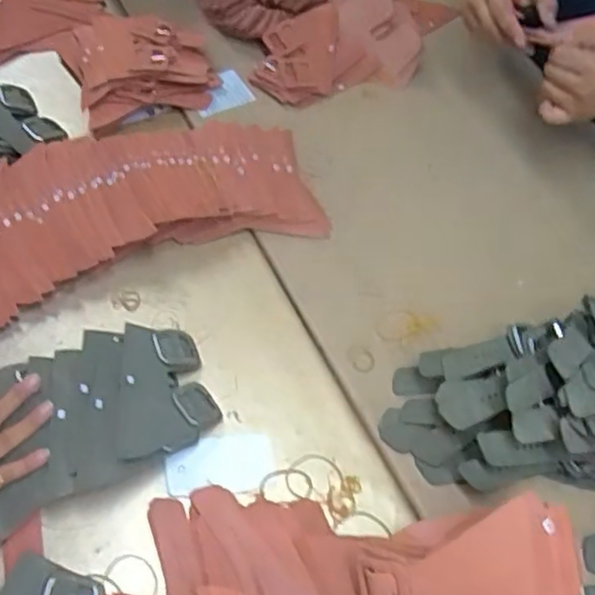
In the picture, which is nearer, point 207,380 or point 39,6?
point 207,380

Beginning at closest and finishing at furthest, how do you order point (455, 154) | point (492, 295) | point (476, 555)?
point (476, 555), point (492, 295), point (455, 154)

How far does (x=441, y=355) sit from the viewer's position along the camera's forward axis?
68.9cm

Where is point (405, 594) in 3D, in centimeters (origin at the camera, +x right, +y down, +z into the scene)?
(7.9, 22.0, 51.6)

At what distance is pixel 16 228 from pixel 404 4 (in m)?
0.69

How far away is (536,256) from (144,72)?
1.732 ft

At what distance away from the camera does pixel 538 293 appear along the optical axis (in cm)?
77.7

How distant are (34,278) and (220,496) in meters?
0.29

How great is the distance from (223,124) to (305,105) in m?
0.12

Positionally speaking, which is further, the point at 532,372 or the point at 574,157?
the point at 574,157

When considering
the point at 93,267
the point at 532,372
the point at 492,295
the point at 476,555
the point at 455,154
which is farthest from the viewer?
the point at 455,154

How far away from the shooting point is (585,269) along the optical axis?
799mm

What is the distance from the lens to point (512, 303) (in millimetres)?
768

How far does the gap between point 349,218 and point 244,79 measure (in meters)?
0.26

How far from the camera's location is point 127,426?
585 millimetres

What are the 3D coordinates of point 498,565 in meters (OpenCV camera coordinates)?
(0.146, 0.196, 0.515)

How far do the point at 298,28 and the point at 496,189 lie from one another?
1.157 feet

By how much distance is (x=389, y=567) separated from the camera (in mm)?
520

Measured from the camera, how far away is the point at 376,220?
0.81 m

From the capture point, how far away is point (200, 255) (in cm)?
75.7

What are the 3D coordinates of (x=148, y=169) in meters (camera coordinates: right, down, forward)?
(-0.171, -0.147, 0.736)

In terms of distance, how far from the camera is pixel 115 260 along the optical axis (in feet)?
2.37

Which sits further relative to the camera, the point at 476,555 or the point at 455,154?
the point at 455,154
